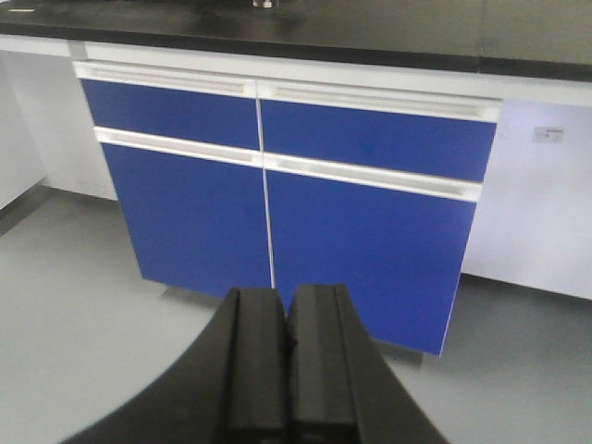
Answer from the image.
lens-to-point at (20,347) distance:
1186 millimeters
depth at the point at (421,122):
718 millimeters
the point at (125,36)–the point at (41,306) distance:
879 millimeters
the point at (194,373)-the point at (41,306) closer to camera:
the point at (194,373)
the point at (569,376) camera distance:
1046 millimeters
viewer distance to the point at (125,36):
796 millimeters
